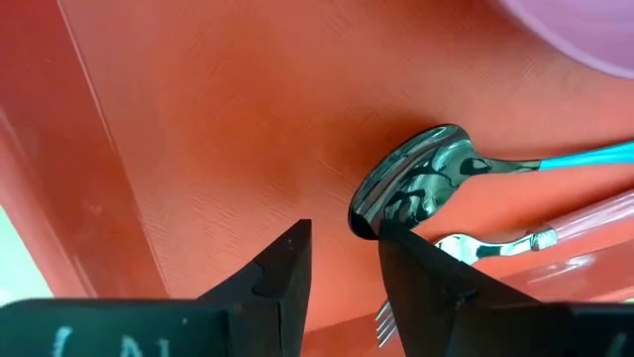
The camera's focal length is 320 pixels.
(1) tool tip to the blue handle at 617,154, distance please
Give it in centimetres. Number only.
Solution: 13.3
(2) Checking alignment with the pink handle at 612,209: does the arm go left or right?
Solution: right
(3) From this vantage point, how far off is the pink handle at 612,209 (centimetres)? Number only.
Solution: 15.9
